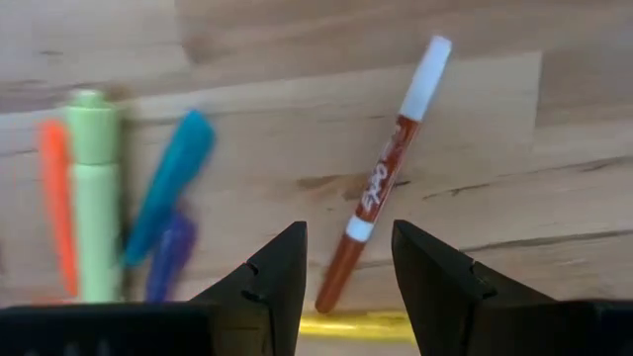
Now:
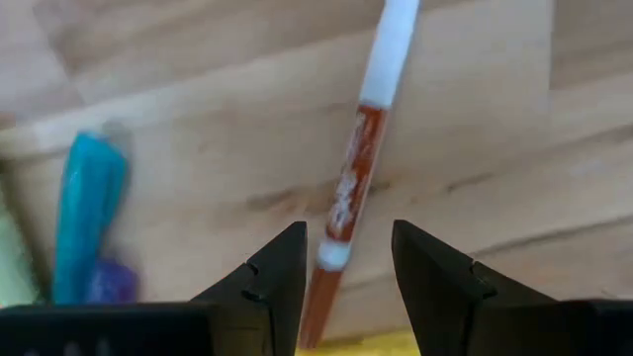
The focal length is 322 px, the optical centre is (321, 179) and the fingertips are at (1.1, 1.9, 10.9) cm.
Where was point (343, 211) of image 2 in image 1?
[372, 197]
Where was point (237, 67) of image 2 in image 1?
[311, 78]
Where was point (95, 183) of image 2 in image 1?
[188, 151]
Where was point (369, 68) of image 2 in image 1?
[408, 92]
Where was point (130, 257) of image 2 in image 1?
[194, 214]
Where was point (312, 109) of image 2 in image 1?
[360, 115]
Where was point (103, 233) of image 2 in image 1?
[181, 191]
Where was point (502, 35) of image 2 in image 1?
[504, 84]
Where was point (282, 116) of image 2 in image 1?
[337, 118]
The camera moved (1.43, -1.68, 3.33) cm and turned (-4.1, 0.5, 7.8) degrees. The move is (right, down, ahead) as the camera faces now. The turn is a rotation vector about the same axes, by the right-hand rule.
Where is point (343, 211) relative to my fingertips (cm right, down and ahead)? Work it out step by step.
Match in image 1: (372, 197)
Lens distortion: small
Without the rotation = (372, 197) rotated by (4.1, -0.5, -7.8) degrees = (369, 167)
Parallax in y = 167 - 211 = -44 px
Pixels from centre = 167 - 179 = -12 px
Depth = (focal length × move down - pixels from centre × move ahead) / parallax = (322 × (-1.68) - (-12) × 3.33) / (-44) = (-540.96 - (-39.96)) / (-44) = -501 / (-44) = 11.4 cm
Right of the camera = (x - centre x) × depth / focal length = (343 - 321) × 11.4 / 322 = 0.8 cm
Down from the camera = (y - centre y) × depth / focal length = (211 - 179) × 11.4 / 322 = 1.1 cm
From the fingertips = (right, down, depth) - fingertips = (0.8, 1.1, 11.4) - (1.1, 1.9, 10.9) = (-0.3, -0.8, 0.5) cm
Would the fingertips close on that exact spot? maybe
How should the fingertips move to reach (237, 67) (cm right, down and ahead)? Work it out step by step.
Match in image 1: (311, 78)
Lens distortion: small
Without the rotation = (311, 78) rotated by (4.1, -0.5, -7.8) degrees = (292, 55)
Parallax in x = 292 - 237 = 55 px
Pixels from centre = 292 - 321 = -29 px
Depth = (focal length × move right - pixels from centre × move ahead) / parallax = (322 × 1.43 - (-29) × 3.33) / 55 = (460.46 - (-96.57)) / 55 = 557.03 / 55 = 10.1 cm
Right of the camera = (x - centre x) × depth / focal length = (237 - 321) × 10.1 / 322 = -2.6 cm
Down from the camera = (y - centre y) × depth / focal length = (67 - 179) × 10.1 / 322 = -3.5 cm
From the fingertips = (right, down, depth) - fingertips = (-2.6, -3.5, 10.1) - (1.1, 1.9, 10.9) = (-3.7, -5.4, -0.8) cm
Would the fingertips close on that exact spot? no
